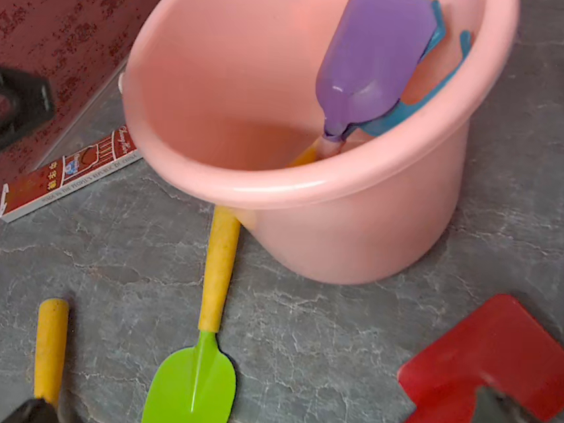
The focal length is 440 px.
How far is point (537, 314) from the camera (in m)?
0.29
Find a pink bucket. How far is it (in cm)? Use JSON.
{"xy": [345, 218], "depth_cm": 23.5}
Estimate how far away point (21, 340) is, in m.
0.43
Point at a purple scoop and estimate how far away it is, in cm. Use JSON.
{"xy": [384, 34], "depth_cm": 29.3}
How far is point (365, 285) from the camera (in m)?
0.34
